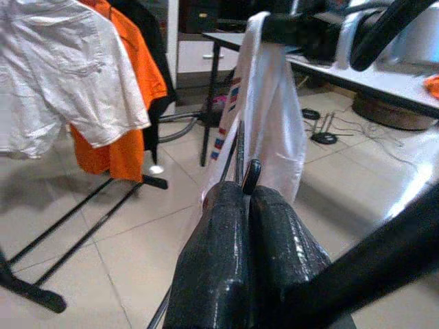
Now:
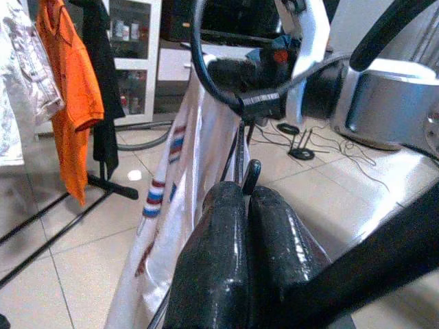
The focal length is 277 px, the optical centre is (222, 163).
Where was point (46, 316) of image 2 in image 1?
[96, 296]
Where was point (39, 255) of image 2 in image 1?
[83, 243]
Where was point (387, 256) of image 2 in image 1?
on the gripper
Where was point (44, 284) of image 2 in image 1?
[91, 269]
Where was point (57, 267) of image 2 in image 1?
[101, 253]
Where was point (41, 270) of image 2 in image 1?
[87, 256]
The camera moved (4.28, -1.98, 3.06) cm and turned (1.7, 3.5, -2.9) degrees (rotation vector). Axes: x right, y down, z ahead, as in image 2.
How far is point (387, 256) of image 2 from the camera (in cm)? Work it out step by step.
Same point in image 1: it moves with the camera, so can't triangulate
Estimated depth ~ 5.6 cm
